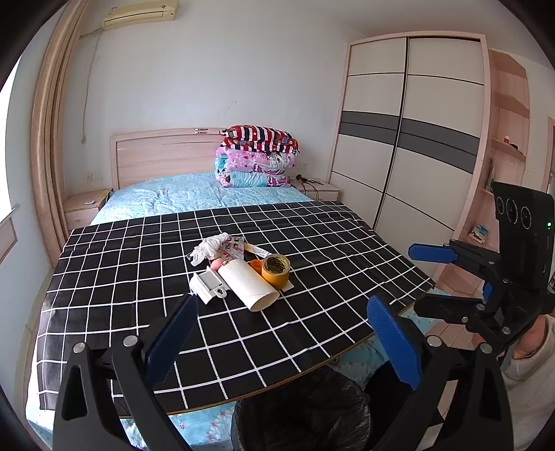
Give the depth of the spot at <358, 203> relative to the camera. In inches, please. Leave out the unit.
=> 87.1
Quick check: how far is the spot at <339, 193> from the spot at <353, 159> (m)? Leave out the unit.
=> 0.451
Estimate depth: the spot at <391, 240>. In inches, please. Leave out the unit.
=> 74.4
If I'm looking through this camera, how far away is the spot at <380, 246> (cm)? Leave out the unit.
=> 53.0
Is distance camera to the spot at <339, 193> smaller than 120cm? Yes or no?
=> no
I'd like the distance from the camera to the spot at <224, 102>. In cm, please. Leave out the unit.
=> 163.5
